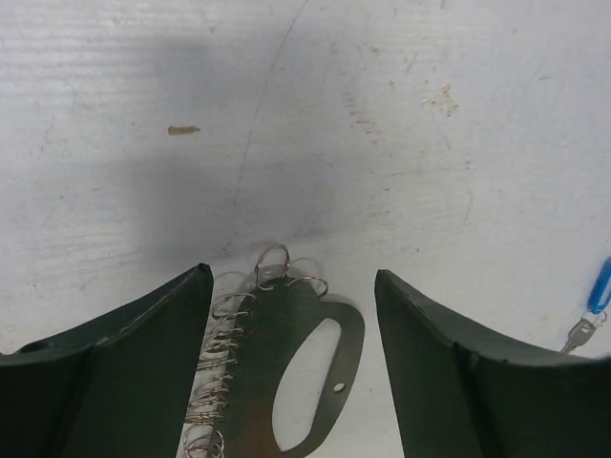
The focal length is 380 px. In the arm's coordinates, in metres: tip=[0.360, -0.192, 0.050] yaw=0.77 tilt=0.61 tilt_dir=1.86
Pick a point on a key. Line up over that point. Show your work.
Key: pixel (582, 331)
Going straight down, the gripper lands at: (269, 241)
Error right in the picture ≈ 0.247 m
Error up in the picture ≈ -0.104 m
Picture right, in the arm's axes = (cos(yaw), sin(yaw)) = (cos(0.77), sin(0.77)) = (0.718, 0.696)
Picture up, in the arm's axes = (-sin(yaw), cos(yaw)) = (-0.696, 0.718)
Move = error right · picture right + error up · picture up = 0.247 · (0.718, 0.696) + (-0.104) · (-0.696, 0.718) = (0.250, 0.097) m
Goal = tip + move = (0.360, -0.192) + (0.250, 0.097) = (0.610, -0.095) m
Distance to move = √(0.250² + 0.097²) = 0.268 m
Lined up before moving (within 0.02 m)? 0.268 ≥ 0.02, so no
